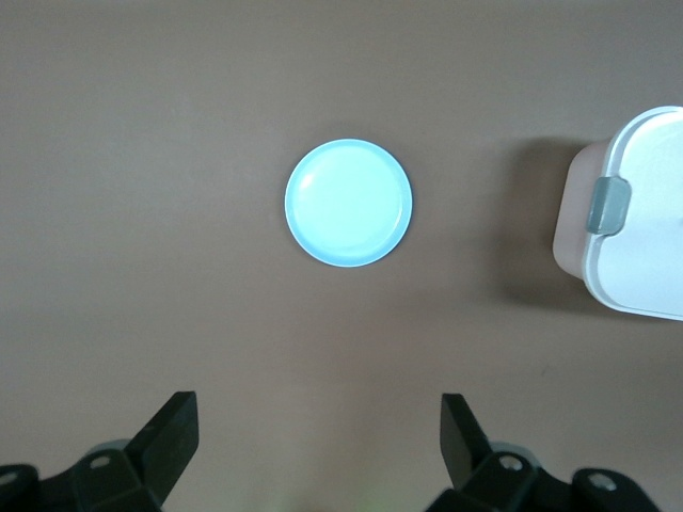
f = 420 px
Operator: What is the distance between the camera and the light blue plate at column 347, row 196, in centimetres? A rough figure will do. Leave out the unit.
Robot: 62
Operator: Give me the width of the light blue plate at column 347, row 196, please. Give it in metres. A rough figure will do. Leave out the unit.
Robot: 0.19
